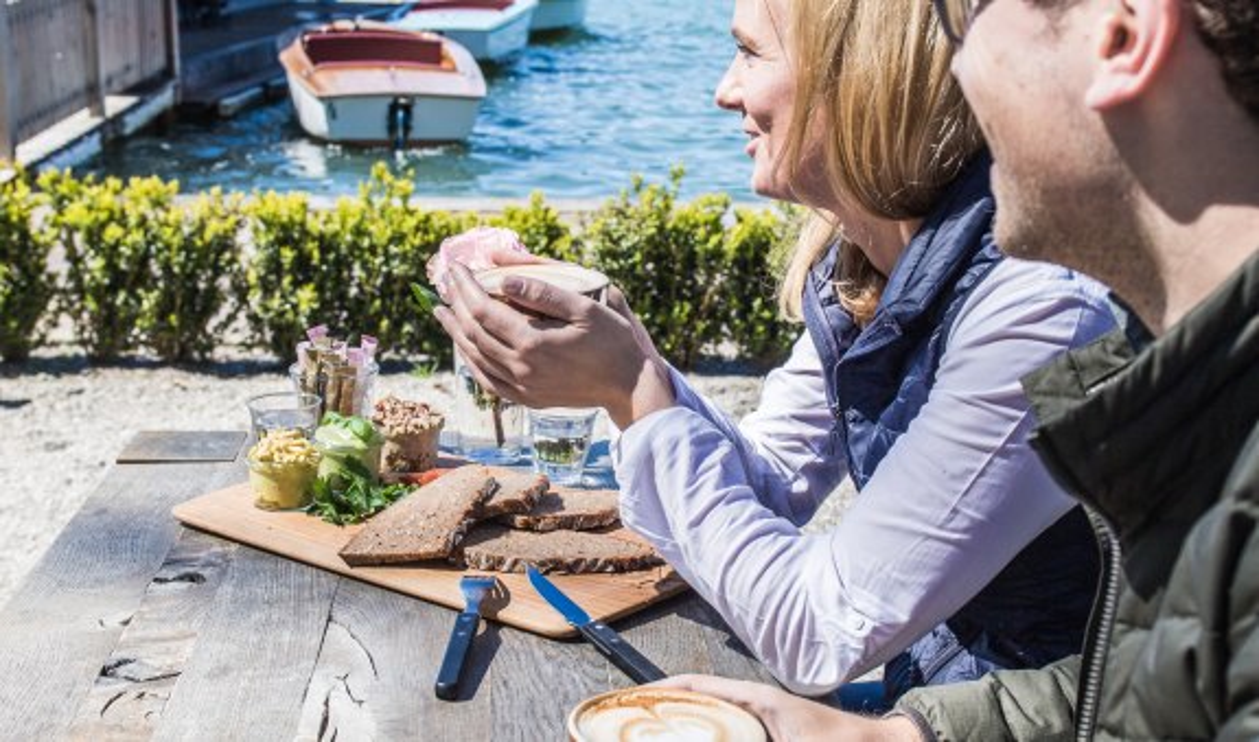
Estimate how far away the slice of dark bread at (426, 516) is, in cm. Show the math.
Opposite edges: (350, 564), (494, 477)
Physical size ≈ 26.9 cm
Size in the image = √((494 − 350)² + (564 − 477)²) = 168 px
Focal length ≈ 1750 px
Distance from the camera = focal length × physical size ÷ size in the image = 1750 × 26.9 ÷ 168 = 280.2 cm
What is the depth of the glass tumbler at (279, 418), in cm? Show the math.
Opposite edges: (249, 414), (320, 411)
Physical size ≈ 13.2 cm
Size in the image = √((320 − 249)² + (414 − 411)²) = 71 px
Distance from the camera = focal length × physical size ÷ size in the image = 1750 × 13.2 ÷ 71 = 325.4 cm
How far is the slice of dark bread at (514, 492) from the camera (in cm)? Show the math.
Opposite edges: (478, 516), (548, 478)
Physical size ≈ 13.2 cm
Size in the image = √((548 − 478)² + (516 − 478)²) = 80 px
Distance from the camera = focal length × physical size ÷ size in the image = 1750 × 13.2 ÷ 80 = 288.8 cm
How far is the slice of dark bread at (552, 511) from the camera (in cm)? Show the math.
Opposite edges: (499, 520), (619, 519)
Physical size ≈ 20.2 cm
Size in the image = √((619 − 499)² + (520 − 519)²) = 120 px
Distance from the camera = focal length × physical size ÷ size in the image = 1750 × 20.2 ÷ 120 = 294.6 cm
